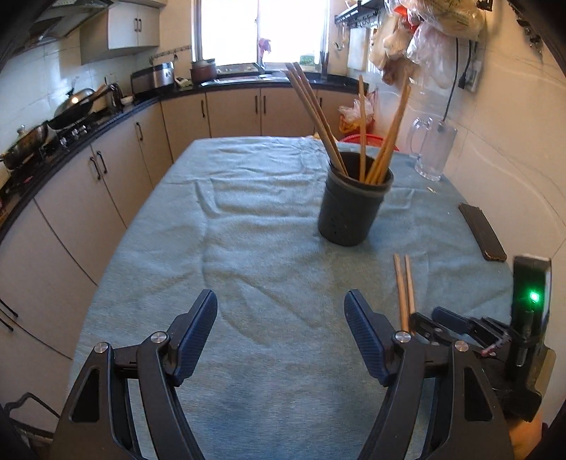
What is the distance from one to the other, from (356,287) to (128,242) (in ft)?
1.040

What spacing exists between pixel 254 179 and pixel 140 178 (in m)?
1.113

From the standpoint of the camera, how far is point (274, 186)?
1.218ft

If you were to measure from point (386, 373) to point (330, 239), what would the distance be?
226 millimetres

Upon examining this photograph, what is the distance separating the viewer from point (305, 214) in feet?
1.058

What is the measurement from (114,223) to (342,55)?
79.73 inches

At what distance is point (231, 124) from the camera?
1333 mm

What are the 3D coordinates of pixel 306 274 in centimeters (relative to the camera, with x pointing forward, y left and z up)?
(24.9, -2.9, -4.4)

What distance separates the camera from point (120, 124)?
0.807 m

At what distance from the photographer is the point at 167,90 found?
3.849 feet

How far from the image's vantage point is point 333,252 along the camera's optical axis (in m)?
0.273

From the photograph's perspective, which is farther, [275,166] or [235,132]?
[235,132]

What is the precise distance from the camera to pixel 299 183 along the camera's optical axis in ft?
1.249

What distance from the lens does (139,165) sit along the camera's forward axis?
3.493 ft

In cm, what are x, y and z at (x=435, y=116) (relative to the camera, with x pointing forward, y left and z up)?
(56.8, -57.9, 44.8)

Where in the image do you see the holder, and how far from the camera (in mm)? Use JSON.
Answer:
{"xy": [350, 208], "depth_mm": 236}

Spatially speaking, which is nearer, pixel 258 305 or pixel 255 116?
pixel 258 305

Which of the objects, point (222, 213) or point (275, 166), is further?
point (275, 166)
